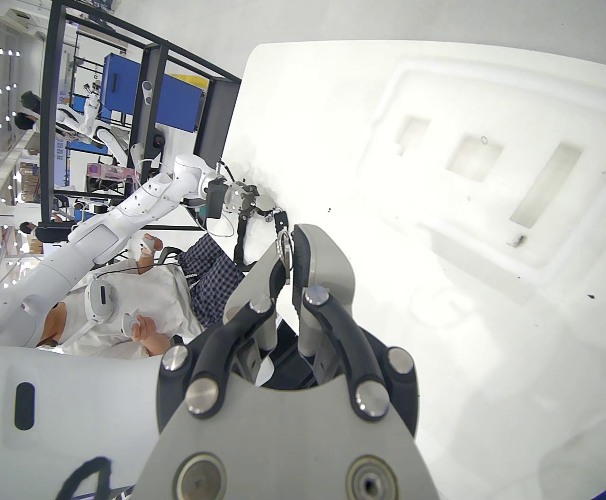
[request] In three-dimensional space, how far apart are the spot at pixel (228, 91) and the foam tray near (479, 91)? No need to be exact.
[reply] around 115 centimetres
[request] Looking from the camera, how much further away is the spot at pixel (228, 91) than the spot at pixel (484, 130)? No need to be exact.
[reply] around 83 centimetres
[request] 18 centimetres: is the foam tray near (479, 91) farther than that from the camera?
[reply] yes
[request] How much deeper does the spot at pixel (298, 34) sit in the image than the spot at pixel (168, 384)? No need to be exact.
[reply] around 123 centimetres
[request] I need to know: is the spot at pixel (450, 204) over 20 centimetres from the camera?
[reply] yes
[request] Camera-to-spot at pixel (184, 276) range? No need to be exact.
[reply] around 102 centimetres
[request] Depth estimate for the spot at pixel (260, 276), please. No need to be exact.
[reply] around 11 centimetres
